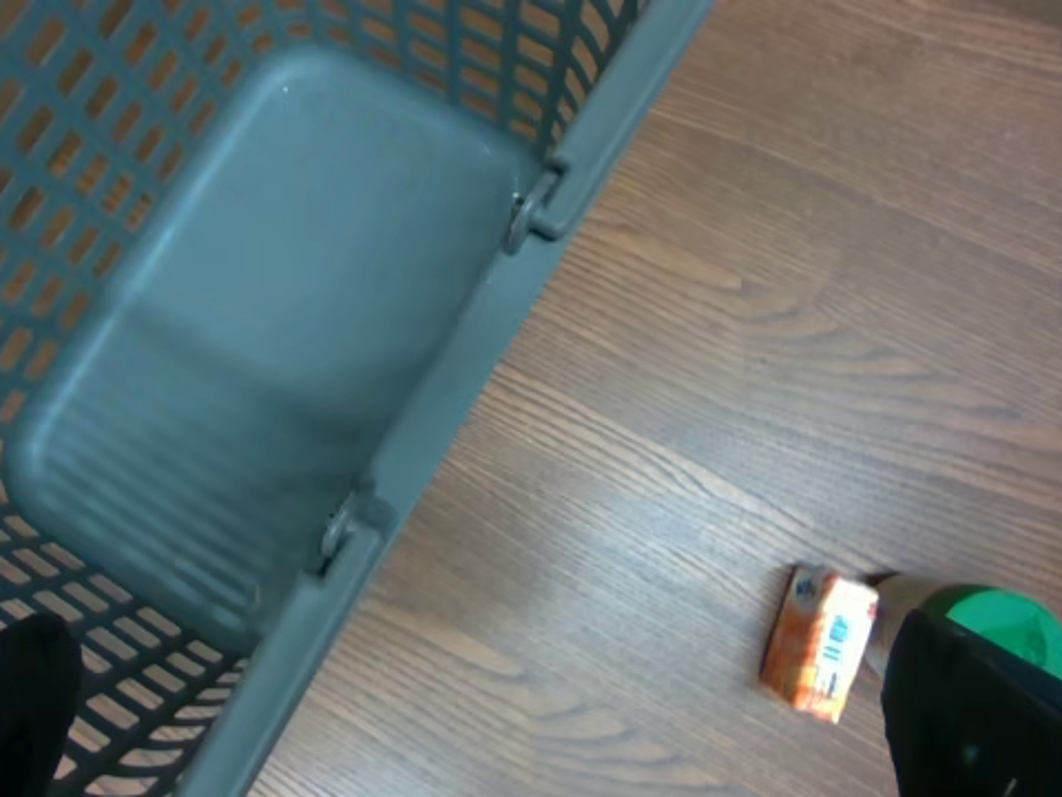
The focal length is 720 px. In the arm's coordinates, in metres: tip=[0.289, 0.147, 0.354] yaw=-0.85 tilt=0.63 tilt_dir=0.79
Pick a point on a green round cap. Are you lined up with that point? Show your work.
Green round cap: pixel (996, 612)
Where the gripper would land if lowered vertically: (487, 554)
Error right in the picture: about 0.251 m
Error up in the picture: about -0.022 m
Picture right, in the arm's axes = (cos(yaw), sin(yaw)) = (cos(-0.85), sin(-0.85)) = (0.660, -0.751)
Picture up, in the arm's axes = (-sin(yaw), cos(yaw)) = (0.751, 0.660)
Move = error right * picture right + error up * picture up = 0.251 * (0.660, -0.751) + (-0.022) * (0.751, 0.660) = (0.149, -0.203) m
New position = tip + move = (0.289, 0.147) + (0.149, -0.203) = (0.438, -0.056) m
Length of the move = sqrt(0.149^2 + (-0.203)^2) = 0.252 m
Lined up (within 0.02 m)? 0.252 >= 0.02, so no
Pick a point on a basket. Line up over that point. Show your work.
Basket: pixel (160, 231)
Where the gripper would land if lowered vertically: (487, 554)
Error right in the picture: about -0.217 m
Error up in the picture: about 0.205 m
Picture right, in the arm's axes = (cos(yaw), sin(yaw)) = (cos(-0.85), sin(-0.85)) = (0.660, -0.751)
Picture up, in the arm's axes = (-sin(yaw), cos(yaw)) = (0.751, 0.660)
Move = error right * picture right + error up * picture up = -0.217 * (0.660, -0.751) + 0.205 * (0.751, 0.660) = (0.011, 0.298) m
New position = tip + move = (0.289, 0.147) + (0.011, 0.298) = (0.300, 0.445) m
Length of the move = sqrt(0.011^2 + 0.298^2) = 0.298 m
Already lined up (within 0.02 m)? 0.298 >= 0.02, so no
